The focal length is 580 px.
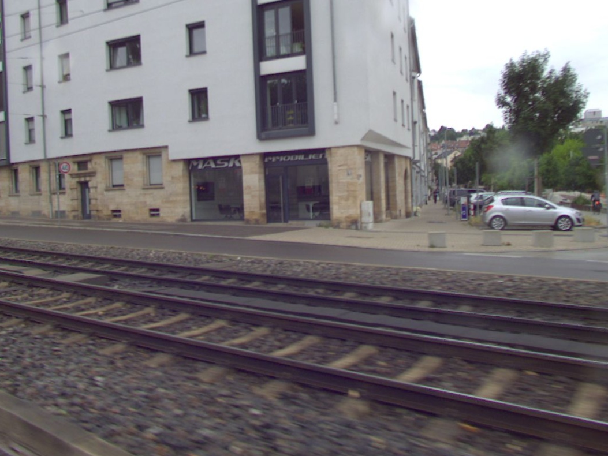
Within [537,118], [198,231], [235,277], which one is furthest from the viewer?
[537,118]

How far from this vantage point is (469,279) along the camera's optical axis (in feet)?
33.6

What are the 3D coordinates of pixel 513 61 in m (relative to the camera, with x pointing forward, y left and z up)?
(27.15, -9.74, 7.57)

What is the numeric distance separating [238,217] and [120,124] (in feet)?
26.2

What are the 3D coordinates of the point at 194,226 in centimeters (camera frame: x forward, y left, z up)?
(2589, 497, 6)

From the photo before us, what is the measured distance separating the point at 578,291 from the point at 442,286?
6.59 feet

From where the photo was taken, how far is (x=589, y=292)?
9.11m

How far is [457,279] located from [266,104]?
17.1m

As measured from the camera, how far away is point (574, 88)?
26.0 m

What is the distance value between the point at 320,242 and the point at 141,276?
903 cm

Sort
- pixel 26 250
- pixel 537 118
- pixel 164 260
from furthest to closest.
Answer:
pixel 537 118
pixel 26 250
pixel 164 260

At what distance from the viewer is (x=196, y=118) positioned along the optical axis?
27.1 metres

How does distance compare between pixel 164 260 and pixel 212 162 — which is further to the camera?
pixel 212 162

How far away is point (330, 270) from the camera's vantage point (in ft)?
38.4

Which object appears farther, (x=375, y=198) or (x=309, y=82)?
(x=375, y=198)

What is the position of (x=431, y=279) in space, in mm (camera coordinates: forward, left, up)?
(10408, -2231, -863)

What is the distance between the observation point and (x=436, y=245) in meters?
17.5

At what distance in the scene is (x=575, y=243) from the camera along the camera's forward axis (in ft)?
59.7

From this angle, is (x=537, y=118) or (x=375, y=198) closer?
(x=537, y=118)

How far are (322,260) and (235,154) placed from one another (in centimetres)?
1314

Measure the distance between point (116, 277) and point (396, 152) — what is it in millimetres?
23723

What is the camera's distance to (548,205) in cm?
2426

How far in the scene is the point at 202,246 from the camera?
696 inches
